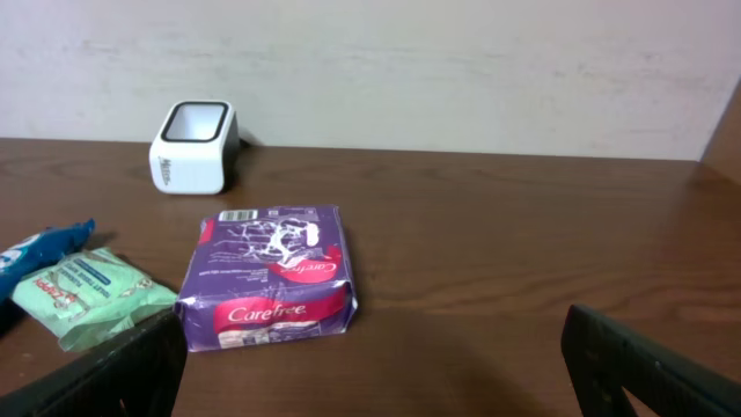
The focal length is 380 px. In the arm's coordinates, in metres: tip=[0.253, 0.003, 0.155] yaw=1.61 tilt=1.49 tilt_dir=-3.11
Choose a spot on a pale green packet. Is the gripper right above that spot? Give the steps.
Pale green packet: at (88, 295)
Going straight down, the gripper lands: below the image
Gap right in the image ≈ -0.209 m
Gap up in the image ≈ 0.146 m
Image right, in the arm's axes = (cos(yaw), sin(yaw)) = (cos(1.61), sin(1.61)) = (-0.039, 0.999)
Image up, in the arm's axes = (-sin(yaw), cos(yaw)) = (-0.999, -0.039)
Move = gap right × image right + gap up × image up = -0.209 × (-0.039, 0.999) + 0.146 × (-0.999, -0.039) = (-0.138, -0.214) m
New position = tip + move = (0.253, 0.003) + (-0.138, -0.214) = (0.115, -0.211) m
Distance to move = √((-0.138)² + (-0.214)²) = 0.255 m
Lined up (within 0.02 m)? 0.255 ≥ 0.02, so no
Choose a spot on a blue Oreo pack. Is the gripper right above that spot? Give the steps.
Blue Oreo pack: at (50, 244)
Going straight down, the gripper lands: below the image
Gap right in the image ≈ -0.280 m
Gap up in the image ≈ 0.203 m
Image right, in the arm's axes = (cos(yaw), sin(yaw)) = (cos(1.61), sin(1.61)) = (-0.039, 0.999)
Image up, in the arm's axes = (-sin(yaw), cos(yaw)) = (-0.999, -0.039)
Move = gap right × image right + gap up × image up = -0.280 × (-0.039, 0.999) + 0.203 × (-0.999, -0.039) = (-0.192, -0.288) m
New position = tip + move = (0.253, 0.003) + (-0.192, -0.288) = (0.061, -0.285) m
Distance to move = √((-0.192)² + (-0.288)²) = 0.346 m
Lined up (within 0.02 m)? 0.346 ≥ 0.02, so no
